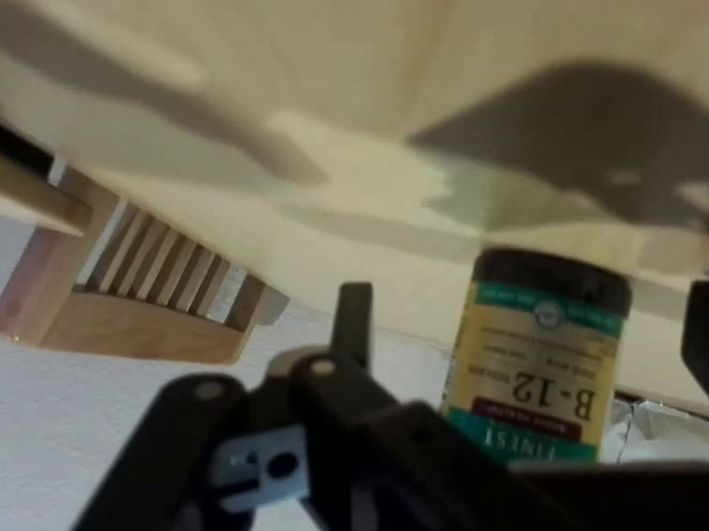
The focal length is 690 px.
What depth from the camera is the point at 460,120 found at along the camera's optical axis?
0.379 feet

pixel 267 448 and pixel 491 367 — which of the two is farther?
pixel 491 367

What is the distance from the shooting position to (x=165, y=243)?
723 millimetres

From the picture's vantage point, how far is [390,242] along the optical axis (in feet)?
0.80

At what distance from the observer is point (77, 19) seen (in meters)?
0.12

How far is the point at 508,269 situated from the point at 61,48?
0.409 feet

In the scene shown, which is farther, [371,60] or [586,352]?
[586,352]

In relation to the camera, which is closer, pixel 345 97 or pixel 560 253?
pixel 345 97

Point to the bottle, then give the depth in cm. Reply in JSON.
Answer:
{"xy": [532, 361], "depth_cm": 18.5}

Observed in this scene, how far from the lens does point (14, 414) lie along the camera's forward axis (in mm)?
943

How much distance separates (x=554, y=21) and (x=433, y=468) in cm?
5.7

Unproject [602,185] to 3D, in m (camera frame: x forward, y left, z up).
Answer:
(0.128, -0.048, 0.015)

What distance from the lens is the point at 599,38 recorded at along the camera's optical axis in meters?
0.08

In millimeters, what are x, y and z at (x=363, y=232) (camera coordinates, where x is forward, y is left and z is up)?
(243, -4, 12)

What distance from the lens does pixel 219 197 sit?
247 mm

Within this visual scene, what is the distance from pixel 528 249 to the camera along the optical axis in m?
0.20

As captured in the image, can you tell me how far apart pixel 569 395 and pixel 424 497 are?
4.41 inches

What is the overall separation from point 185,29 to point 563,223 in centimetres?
9.6
